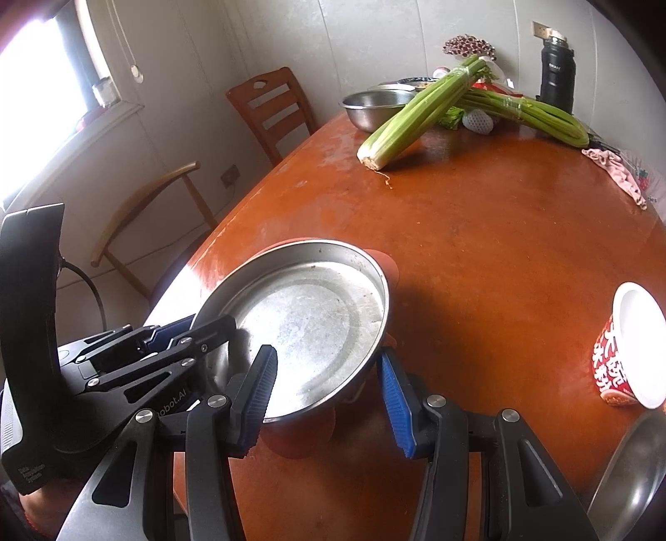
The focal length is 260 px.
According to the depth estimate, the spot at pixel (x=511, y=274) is 19.4 cm from the camera.
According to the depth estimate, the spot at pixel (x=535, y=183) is 26.2 cm from the camera.
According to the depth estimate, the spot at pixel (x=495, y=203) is 25.1 cm from the camera.
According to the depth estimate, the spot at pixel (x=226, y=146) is 101.1 cm from the camera.
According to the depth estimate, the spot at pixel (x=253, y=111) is 79.9 cm from the camera.
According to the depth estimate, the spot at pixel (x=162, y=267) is 84.3 cm from the camera.
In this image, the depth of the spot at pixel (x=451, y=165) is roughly 31.4 cm.
